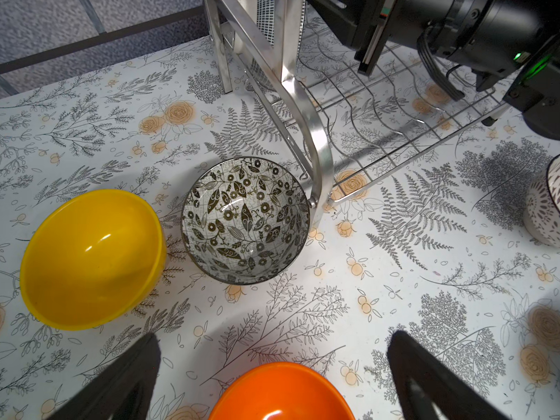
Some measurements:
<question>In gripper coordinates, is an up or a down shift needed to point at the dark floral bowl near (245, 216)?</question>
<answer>Down.</answer>
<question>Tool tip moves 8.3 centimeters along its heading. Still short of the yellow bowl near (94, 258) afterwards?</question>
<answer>Yes.</answer>
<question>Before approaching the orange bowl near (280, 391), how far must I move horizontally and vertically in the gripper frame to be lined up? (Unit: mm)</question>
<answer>Right 7 millimeters and down 125 millimeters.</answer>
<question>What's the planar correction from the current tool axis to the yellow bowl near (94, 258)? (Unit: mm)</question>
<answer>Left 177 millimeters and down 60 millimeters.</answer>
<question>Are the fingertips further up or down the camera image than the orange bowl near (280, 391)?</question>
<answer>Up.</answer>
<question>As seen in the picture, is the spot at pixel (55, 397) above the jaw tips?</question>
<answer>No.</answer>
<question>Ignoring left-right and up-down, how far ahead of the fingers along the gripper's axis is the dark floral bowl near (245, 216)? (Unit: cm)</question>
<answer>~17.3 centimeters.</answer>
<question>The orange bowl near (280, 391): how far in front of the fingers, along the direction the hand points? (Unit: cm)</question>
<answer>~4.7 centimeters.</answer>
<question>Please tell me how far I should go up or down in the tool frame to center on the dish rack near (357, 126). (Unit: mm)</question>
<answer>Up 34 millimeters.</answer>
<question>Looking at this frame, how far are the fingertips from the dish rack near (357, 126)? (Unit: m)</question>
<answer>~0.314 meters.</answer>
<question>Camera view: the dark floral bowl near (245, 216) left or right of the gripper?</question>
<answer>Left.</answer>
